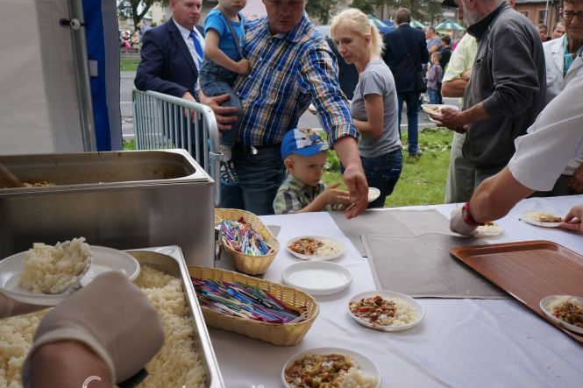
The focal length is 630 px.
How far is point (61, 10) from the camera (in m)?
1.96
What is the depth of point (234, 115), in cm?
231.2
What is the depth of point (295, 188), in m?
2.33
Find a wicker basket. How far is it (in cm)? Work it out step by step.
Location: (258, 327)
Edge pixels: (191, 276), (310, 325)
Span in the image = sqrt((310 - 191)**2 + (325 - 276)**2) = 129 px
Physical span ~ 27.2 cm
Distance = focal length * physical span / span in the image = 630 * 27.2 / 129 = 132.8 cm
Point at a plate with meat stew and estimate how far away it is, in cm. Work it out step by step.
Location: (330, 377)
Edge pixels: (281, 375), (380, 380)
Span in the image = sqrt((380 - 281)**2 + (380 - 375)**2) = 99 px
Physical span ~ 19.1 cm
Distance = focal length * physical span / span in the image = 630 * 19.1 / 99 = 121.5 cm
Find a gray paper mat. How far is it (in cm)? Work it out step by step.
Location: (425, 267)
Edge pixels: (366, 250), (508, 295)
Span in the image = sqrt((508 - 366)**2 + (295 - 250)**2) = 149 px
Physical span ~ 41.3 cm
Distance = focal length * physical span / span in the image = 630 * 41.3 / 149 = 174.6 cm
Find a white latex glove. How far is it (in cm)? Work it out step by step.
Location: (106, 325)
Edge pixels: (39, 325), (162, 327)
Span in the image = sqrt((162 - 39)**2 + (327 - 325)**2) = 123 px
Physical span ~ 15.2 cm
Distance = focal length * physical span / span in the image = 630 * 15.2 / 123 = 77.9 cm
